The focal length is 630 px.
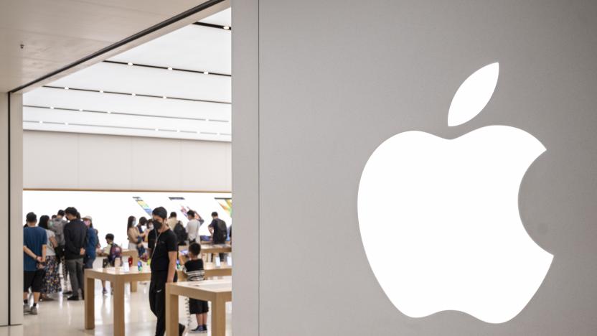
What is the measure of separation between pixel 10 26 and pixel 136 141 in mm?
11936

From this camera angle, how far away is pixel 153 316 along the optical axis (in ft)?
30.6

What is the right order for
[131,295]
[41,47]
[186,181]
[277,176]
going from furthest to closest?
1. [186,181]
2. [131,295]
3. [41,47]
4. [277,176]

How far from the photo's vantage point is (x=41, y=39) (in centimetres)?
611

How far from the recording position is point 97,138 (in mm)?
16906

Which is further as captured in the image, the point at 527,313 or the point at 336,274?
the point at 336,274

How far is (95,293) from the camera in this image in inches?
487

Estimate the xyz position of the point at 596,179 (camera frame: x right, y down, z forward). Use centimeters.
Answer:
(103, 4, 216)

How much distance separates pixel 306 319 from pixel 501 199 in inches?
56.8

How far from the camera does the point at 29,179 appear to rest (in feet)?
52.4

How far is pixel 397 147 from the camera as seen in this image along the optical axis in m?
2.94

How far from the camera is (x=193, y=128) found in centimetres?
1556

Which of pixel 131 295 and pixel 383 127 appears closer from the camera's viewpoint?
pixel 383 127

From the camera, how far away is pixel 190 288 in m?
6.60

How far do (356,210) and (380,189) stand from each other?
0.64ft

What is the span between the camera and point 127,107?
12055 mm

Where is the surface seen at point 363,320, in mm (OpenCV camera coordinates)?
(318, 747, 3080)

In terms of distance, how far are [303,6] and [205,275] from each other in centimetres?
640

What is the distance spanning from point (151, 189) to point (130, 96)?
7340 mm

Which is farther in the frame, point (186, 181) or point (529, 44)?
point (186, 181)

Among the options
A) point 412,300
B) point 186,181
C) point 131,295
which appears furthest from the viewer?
point 186,181

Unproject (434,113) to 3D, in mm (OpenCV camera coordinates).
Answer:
(595, -237, 2752)

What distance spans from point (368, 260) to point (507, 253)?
79 centimetres
